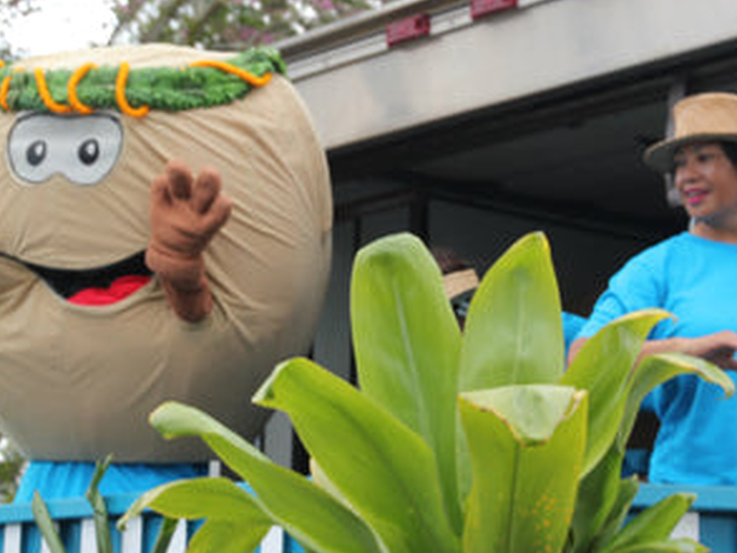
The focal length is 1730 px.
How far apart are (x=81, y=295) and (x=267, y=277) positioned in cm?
53

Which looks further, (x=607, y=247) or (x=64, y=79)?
(x=607, y=247)

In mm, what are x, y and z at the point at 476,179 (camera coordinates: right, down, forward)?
(394, -354, 6359)

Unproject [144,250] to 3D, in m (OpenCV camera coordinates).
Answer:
(-0.63, -0.07, 4.85)

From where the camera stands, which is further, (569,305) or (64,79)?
(569,305)

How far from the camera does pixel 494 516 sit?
2653 millimetres

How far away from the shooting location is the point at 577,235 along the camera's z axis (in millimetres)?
6745

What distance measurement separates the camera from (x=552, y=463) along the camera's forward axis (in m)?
2.61

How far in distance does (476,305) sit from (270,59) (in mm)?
2505

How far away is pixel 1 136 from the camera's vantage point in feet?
16.4

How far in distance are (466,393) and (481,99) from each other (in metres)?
2.54

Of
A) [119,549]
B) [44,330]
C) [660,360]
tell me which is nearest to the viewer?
[660,360]

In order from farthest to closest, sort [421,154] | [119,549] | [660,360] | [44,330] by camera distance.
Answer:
[421,154], [44,330], [119,549], [660,360]

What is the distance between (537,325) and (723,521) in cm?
82

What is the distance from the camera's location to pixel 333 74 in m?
5.71

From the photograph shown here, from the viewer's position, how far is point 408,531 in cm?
280

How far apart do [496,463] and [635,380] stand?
368 mm

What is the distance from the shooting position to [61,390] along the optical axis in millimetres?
4874

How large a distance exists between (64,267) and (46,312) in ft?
0.45

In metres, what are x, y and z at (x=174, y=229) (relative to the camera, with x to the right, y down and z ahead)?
(-0.51, -0.12, 4.58)

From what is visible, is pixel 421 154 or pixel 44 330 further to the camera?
pixel 421 154

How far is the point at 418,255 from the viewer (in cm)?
289

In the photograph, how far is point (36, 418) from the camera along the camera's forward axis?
16.3ft
